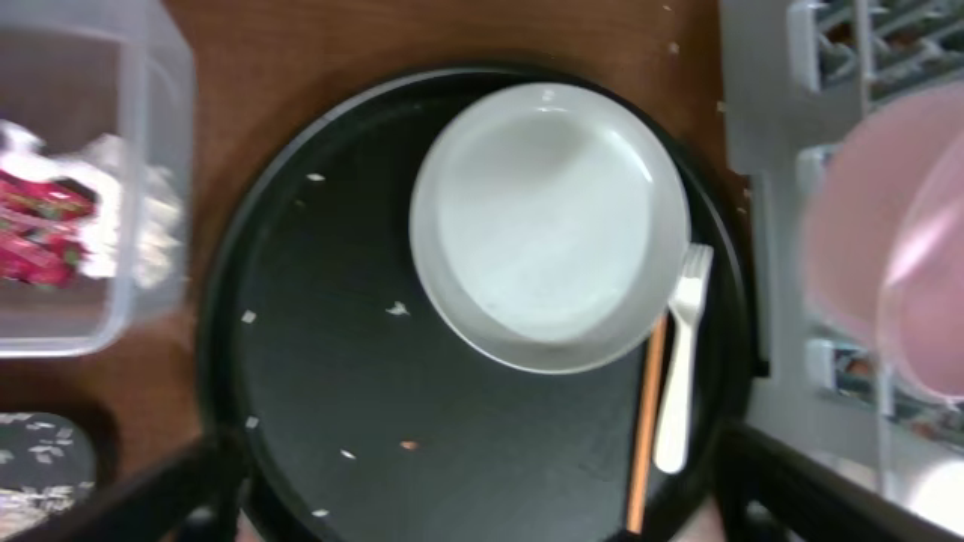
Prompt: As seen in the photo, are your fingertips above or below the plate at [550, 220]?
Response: The fingertips appear below the plate at [550, 220] in the photo.

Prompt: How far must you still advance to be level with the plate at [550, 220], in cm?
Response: That'd be 24.5 cm.

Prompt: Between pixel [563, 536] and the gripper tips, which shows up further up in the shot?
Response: In the shot, the gripper tips appear further up.

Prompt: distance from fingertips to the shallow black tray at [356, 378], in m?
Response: My estimate: 0.229 m.

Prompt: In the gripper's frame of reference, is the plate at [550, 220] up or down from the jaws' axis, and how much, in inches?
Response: The TCP, moving up or down in the gripper frame to center on the plate at [550, 220], needs to go 1.7 in down.

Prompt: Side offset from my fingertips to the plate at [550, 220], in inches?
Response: It comes to 1.8 in right.

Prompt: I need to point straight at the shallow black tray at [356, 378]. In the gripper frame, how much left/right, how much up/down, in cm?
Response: It's 8.0 cm left and 12.4 cm down in the gripper's frame.

